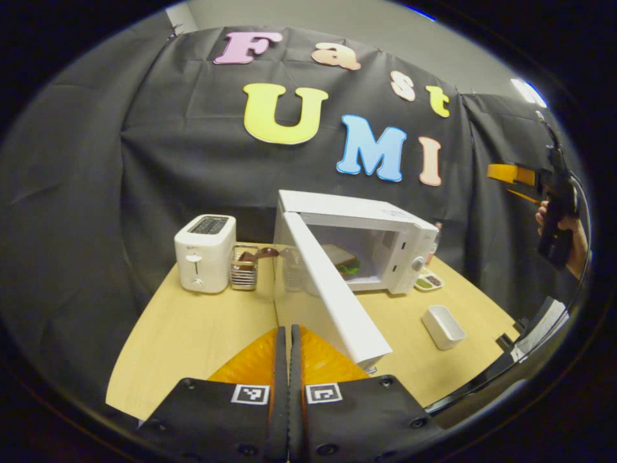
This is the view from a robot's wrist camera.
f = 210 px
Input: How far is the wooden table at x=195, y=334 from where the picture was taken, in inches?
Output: 13.4in, roughly.
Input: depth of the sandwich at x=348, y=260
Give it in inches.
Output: 24.6in, roughly.
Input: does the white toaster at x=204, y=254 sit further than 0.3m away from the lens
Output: Yes.
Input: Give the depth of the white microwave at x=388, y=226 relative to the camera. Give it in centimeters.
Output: It's 51.4cm away.
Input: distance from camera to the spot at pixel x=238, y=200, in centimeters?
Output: Somewhere near 75.0cm.
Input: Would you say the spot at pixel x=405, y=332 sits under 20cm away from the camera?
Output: No.
